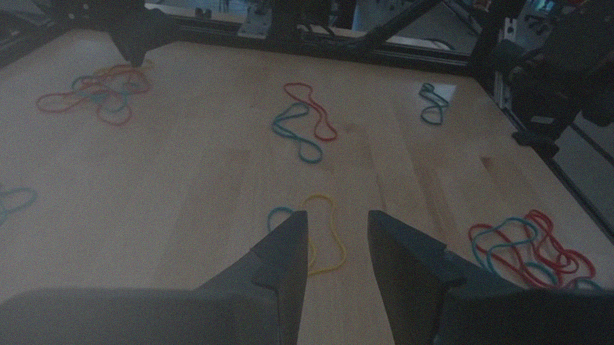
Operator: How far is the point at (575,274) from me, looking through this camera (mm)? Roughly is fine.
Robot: Roughly 272 millimetres
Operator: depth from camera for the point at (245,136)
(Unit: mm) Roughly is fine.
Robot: Roughly 365 millimetres
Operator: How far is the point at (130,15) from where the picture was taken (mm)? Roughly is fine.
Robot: Roughly 384 millimetres
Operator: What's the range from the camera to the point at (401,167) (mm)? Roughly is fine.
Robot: Roughly 356 millimetres
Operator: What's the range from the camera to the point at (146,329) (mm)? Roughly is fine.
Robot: Roughly 36 millimetres
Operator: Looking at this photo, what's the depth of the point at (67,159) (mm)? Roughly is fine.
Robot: Roughly 301 millimetres
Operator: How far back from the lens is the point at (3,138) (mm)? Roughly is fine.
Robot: Roughly 311 millimetres
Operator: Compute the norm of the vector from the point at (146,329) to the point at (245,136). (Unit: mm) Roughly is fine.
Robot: Roughly 340 millimetres
